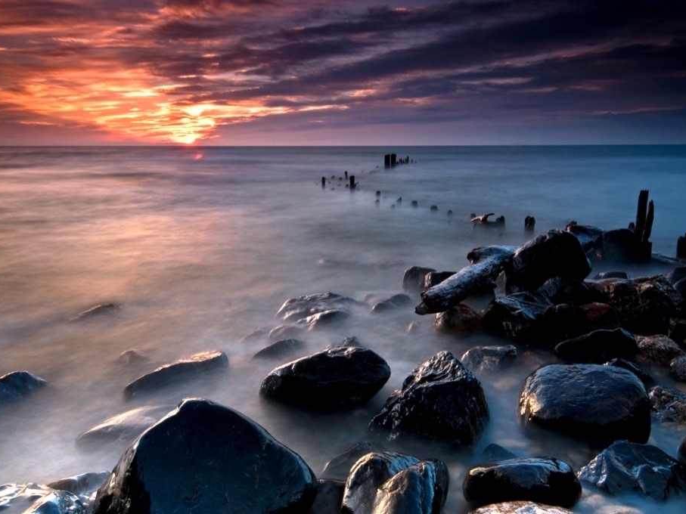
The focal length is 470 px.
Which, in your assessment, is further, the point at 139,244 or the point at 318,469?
the point at 139,244

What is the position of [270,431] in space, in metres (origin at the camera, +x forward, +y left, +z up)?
(3.93, 0.60, -1.44)

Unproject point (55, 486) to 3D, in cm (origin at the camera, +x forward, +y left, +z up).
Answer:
(313, 186, -149)

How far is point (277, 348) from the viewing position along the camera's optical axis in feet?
17.2

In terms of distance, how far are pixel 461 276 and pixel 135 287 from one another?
221 inches

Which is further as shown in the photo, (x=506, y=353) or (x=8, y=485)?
(x=506, y=353)

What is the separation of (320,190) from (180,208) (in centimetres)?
766

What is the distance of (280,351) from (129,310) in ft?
10.5

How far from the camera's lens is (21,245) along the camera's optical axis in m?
11.7

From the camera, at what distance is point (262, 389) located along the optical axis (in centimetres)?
433

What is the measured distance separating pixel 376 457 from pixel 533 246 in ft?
15.3

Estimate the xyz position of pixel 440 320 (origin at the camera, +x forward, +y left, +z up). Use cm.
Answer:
(577, -119, -77)

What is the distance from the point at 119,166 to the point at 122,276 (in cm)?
4645

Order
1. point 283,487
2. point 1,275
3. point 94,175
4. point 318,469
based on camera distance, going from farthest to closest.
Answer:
point 94,175
point 1,275
point 318,469
point 283,487

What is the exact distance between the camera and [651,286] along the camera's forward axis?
5.39 meters

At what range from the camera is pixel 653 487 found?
2946mm

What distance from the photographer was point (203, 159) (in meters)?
69.1

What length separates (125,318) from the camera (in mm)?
6851

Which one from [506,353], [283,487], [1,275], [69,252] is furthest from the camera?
[69,252]

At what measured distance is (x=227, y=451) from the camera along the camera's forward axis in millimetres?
2625

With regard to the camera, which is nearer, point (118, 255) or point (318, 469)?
point (318, 469)

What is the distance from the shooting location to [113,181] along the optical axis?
32.2 meters

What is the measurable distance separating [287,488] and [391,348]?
2876mm
